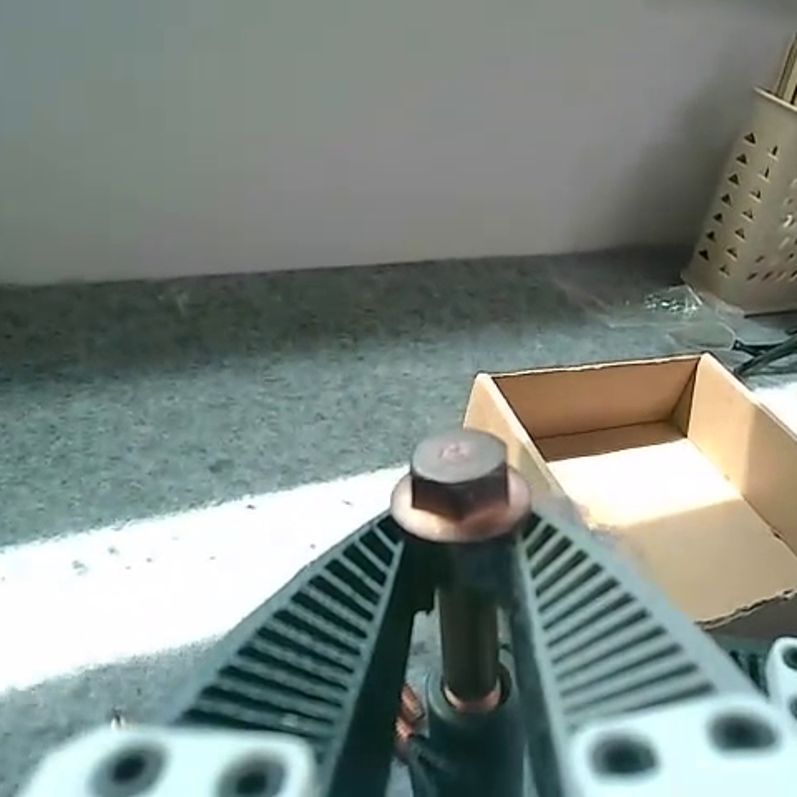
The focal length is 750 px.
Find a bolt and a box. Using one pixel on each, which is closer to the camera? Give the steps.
Bolt: at (459, 472), depth ≈ 11.3 cm
Box: at (673, 464), depth ≈ 42.3 cm
Compare the depths: 11.3 < 42.3
Closer to the camera: bolt
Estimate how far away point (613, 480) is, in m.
0.401
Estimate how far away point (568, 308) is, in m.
0.547
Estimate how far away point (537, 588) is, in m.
0.101
